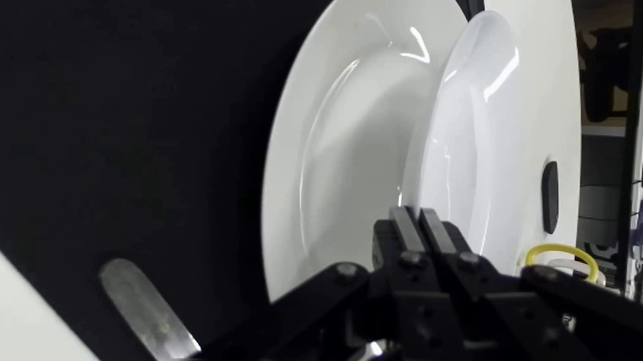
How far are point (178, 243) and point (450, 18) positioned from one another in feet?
0.690

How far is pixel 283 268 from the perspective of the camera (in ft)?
0.612

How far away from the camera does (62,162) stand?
0.448ft

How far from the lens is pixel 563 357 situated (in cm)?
8.2

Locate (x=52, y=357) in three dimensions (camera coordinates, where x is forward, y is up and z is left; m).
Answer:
(0.141, -0.055, 0.084)

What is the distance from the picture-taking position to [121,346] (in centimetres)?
15.8

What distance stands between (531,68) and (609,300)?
45.2 centimetres

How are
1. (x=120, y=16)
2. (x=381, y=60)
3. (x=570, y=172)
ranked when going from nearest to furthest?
(x=120, y=16), (x=381, y=60), (x=570, y=172)

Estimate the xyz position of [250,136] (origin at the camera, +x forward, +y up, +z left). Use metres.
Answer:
(0.193, 0.019, 0.030)

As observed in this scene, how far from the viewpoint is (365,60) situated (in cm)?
23.1

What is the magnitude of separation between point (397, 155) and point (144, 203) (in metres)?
0.158

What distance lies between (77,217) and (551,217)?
64.2 cm

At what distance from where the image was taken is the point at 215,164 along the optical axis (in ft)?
0.592

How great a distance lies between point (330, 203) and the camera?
225mm

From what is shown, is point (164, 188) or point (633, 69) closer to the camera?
point (164, 188)

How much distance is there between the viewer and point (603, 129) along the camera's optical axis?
9.153 ft

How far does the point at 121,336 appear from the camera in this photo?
0.158 m

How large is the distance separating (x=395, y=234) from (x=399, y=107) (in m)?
0.133

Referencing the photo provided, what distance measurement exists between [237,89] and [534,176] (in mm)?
494

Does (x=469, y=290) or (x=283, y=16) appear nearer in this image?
(x=469, y=290)

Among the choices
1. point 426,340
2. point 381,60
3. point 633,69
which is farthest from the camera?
point 633,69

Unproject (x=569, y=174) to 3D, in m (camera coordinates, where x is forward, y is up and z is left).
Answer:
(0.735, 0.009, -0.406)

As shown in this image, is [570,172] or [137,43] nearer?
[137,43]
